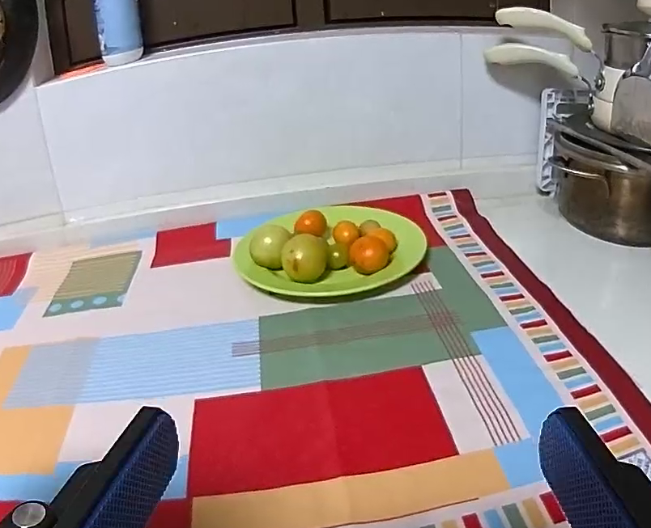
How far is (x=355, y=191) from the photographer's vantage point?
0.688 meters

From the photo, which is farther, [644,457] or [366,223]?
[366,223]

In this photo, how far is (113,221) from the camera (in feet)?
2.176

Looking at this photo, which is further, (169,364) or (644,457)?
(169,364)

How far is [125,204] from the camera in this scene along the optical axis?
67.1cm

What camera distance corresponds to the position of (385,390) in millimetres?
381

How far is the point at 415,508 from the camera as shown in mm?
281

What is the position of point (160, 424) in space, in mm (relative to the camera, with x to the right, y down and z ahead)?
(-38, 36, 105)

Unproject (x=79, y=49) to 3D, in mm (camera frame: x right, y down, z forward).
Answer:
(-364, -311, 618)

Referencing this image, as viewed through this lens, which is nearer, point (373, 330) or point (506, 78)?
point (373, 330)

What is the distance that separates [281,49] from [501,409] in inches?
19.75

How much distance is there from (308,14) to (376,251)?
1.211 ft

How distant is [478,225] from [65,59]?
63.9 centimetres

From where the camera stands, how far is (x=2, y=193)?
0.631 meters

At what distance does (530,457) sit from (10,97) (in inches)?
29.05

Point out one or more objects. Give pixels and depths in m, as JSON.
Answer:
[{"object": "steel pot", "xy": [615, 199], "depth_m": 0.536}]

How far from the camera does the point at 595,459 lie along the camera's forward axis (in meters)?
0.083

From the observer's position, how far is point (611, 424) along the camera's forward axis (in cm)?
31.2
